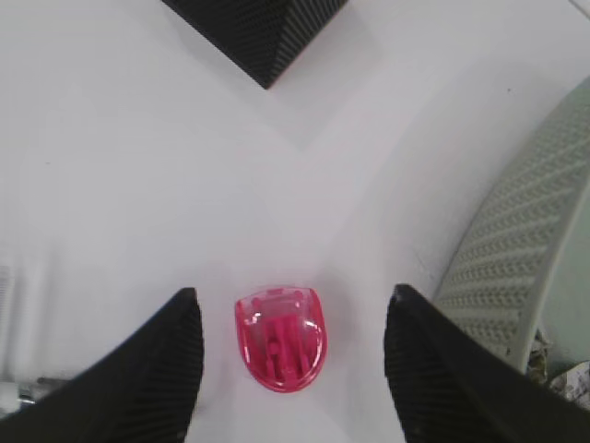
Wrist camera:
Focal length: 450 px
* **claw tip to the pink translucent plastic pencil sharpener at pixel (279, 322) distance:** 7 centimetres
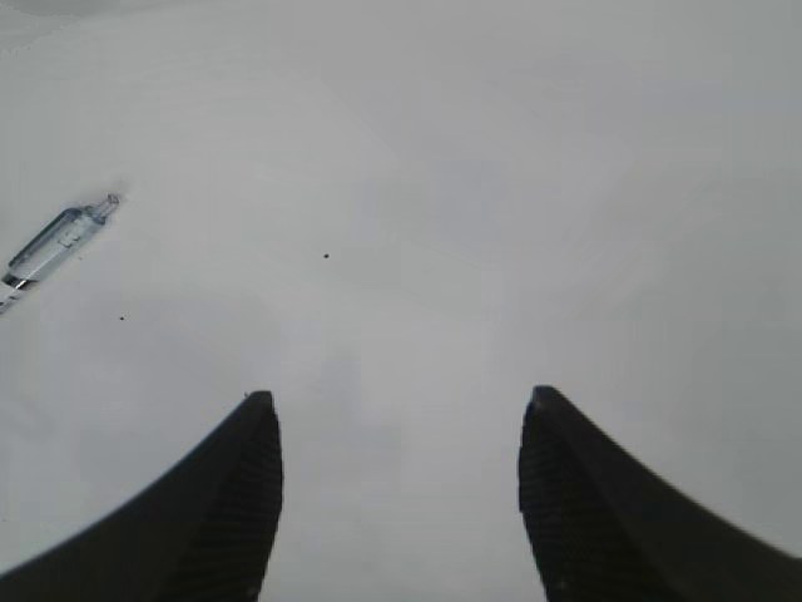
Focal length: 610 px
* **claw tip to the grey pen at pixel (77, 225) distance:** 22 centimetres
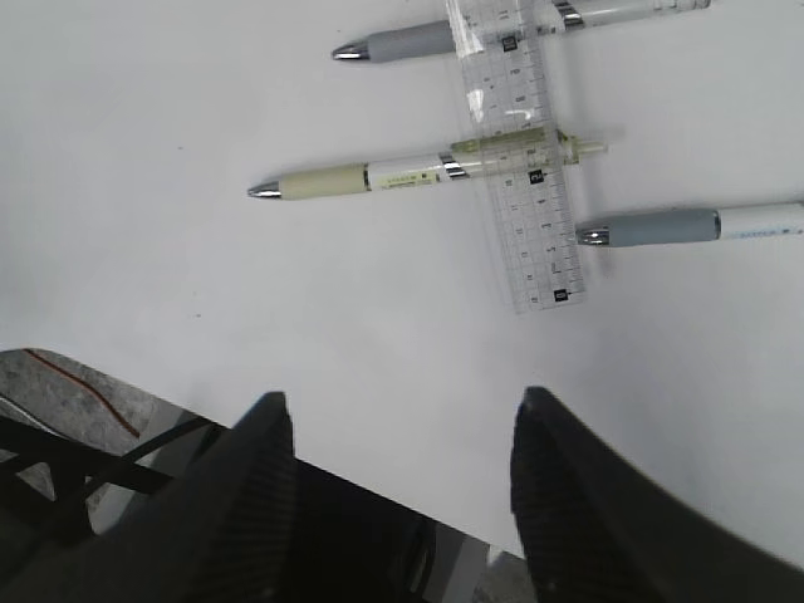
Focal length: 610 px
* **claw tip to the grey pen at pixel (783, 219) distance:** 19 centimetres
